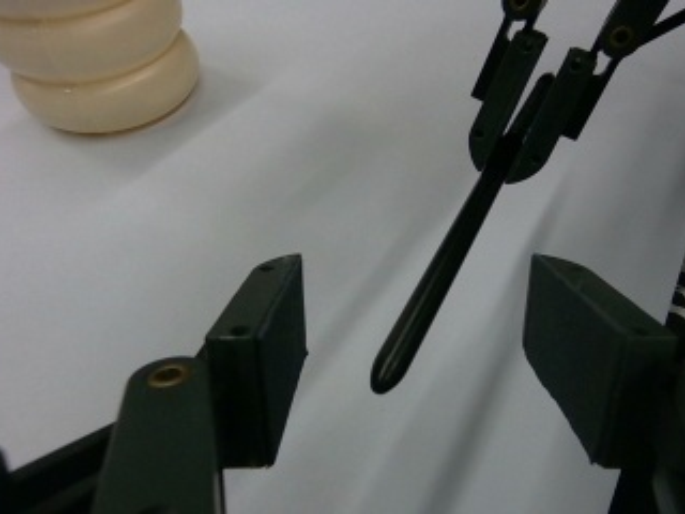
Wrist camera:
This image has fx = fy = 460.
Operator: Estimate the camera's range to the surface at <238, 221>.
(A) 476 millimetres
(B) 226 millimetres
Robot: (B) 226 millimetres
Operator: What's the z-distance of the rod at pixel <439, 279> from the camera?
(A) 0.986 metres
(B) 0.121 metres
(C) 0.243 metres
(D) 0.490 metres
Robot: (B) 0.121 metres
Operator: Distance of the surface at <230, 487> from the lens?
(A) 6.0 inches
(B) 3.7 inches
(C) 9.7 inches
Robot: (A) 6.0 inches
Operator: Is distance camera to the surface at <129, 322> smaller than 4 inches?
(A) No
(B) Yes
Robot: (A) No
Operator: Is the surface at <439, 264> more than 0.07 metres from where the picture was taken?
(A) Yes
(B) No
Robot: (A) Yes
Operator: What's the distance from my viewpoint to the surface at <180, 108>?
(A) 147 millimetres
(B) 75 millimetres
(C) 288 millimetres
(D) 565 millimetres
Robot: (C) 288 millimetres
